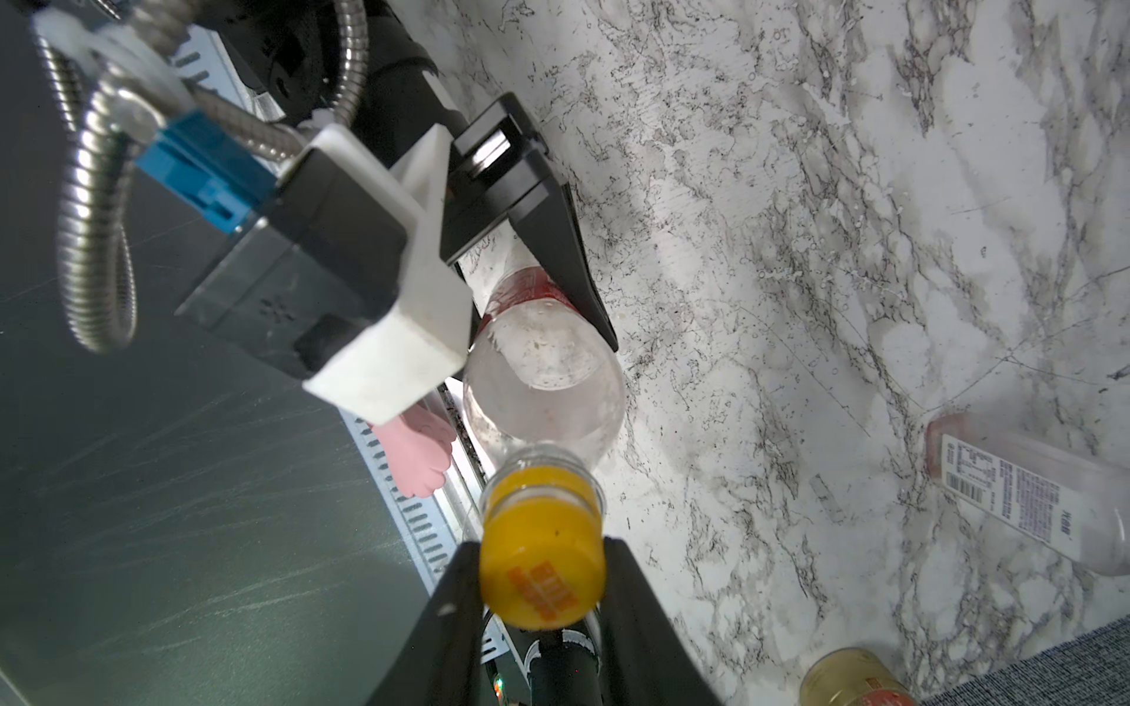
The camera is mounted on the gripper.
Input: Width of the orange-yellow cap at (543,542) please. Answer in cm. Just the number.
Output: 2.5
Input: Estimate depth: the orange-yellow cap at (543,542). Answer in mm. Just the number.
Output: 79
